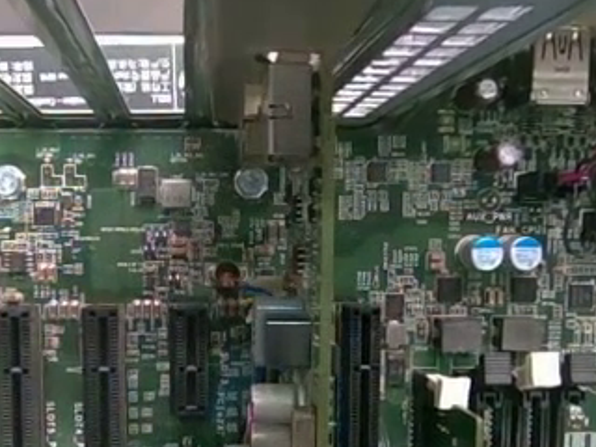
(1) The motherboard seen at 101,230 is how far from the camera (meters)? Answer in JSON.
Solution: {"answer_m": 0.173}
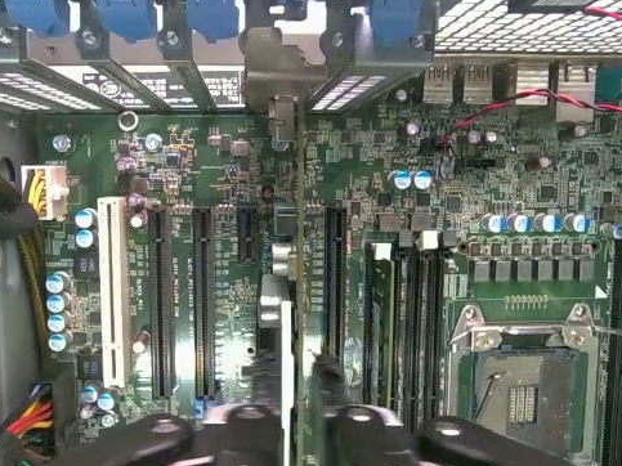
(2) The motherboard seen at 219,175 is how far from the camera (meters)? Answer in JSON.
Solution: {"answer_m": 0.232}
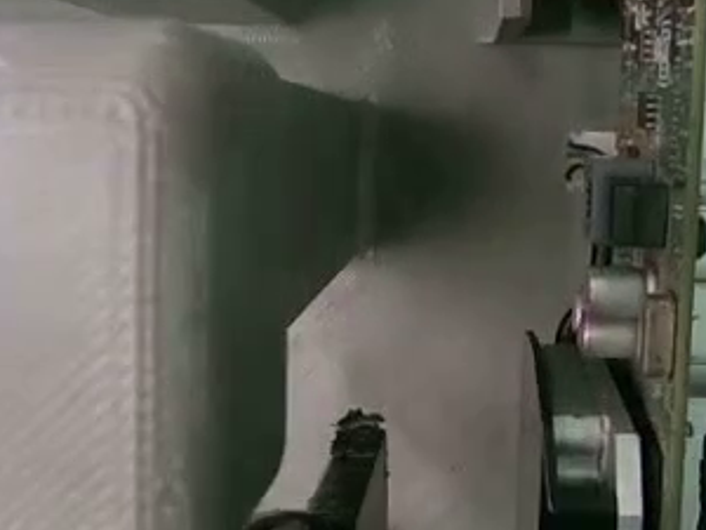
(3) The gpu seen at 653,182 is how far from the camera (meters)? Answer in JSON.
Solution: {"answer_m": 0.106}
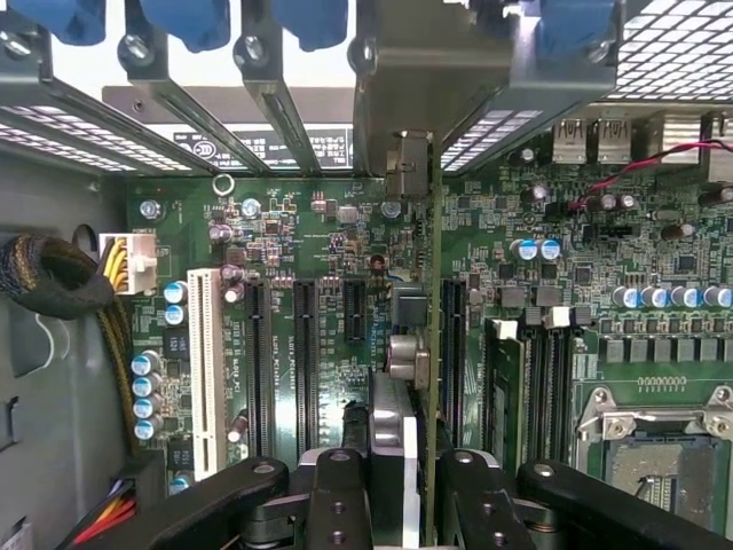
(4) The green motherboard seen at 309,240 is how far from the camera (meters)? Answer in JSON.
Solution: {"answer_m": 0.189}
